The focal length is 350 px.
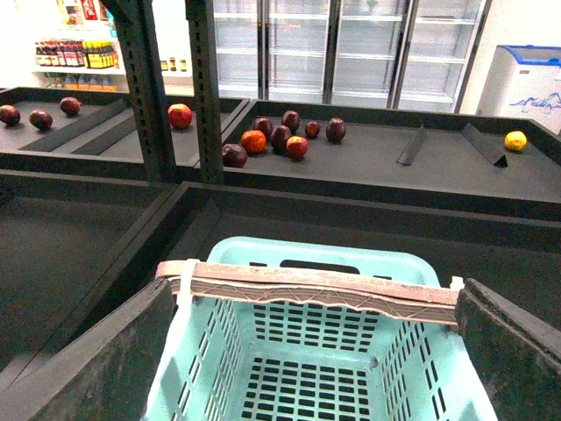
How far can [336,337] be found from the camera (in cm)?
52.2

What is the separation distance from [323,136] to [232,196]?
0.712 meters

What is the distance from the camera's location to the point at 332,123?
1349 mm

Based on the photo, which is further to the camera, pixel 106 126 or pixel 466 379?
pixel 106 126

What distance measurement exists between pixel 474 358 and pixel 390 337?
438 millimetres

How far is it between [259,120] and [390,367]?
106.3 cm

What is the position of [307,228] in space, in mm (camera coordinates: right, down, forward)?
(66, 33, 848)

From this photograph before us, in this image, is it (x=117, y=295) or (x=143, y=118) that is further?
(x=143, y=118)

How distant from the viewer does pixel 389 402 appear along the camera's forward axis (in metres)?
0.461

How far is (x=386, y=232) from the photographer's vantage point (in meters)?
0.832

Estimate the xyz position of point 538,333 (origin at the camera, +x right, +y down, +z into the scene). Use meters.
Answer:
(0.056, 0.026, 0.075)

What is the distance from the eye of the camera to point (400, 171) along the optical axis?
1.157 meters

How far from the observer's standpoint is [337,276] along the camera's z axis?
25.0 cm

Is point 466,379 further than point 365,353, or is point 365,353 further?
point 365,353

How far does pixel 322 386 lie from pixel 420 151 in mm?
1059

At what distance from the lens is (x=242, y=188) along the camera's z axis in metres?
0.891

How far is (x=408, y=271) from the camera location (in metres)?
0.446

